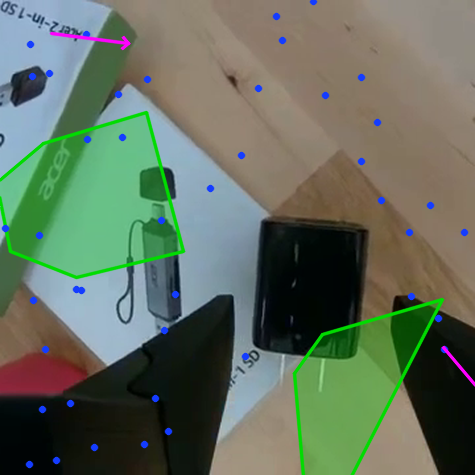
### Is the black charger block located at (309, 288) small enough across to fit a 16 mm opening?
No

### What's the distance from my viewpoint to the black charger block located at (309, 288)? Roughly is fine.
122 mm

